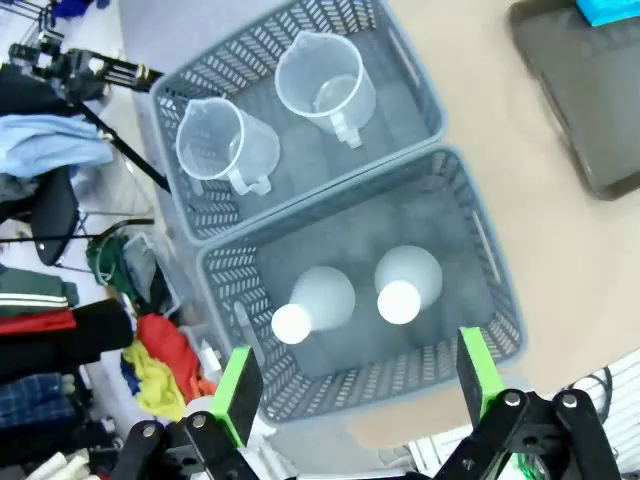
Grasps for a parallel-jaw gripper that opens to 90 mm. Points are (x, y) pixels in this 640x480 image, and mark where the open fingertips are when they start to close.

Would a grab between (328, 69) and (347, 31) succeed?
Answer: Yes

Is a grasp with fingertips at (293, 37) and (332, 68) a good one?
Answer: Yes

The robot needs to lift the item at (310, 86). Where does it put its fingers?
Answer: [[348, 84], [378, 98]]

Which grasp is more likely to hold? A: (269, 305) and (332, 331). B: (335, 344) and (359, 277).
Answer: A

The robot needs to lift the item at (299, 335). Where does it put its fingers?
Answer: [[291, 289], [324, 335]]

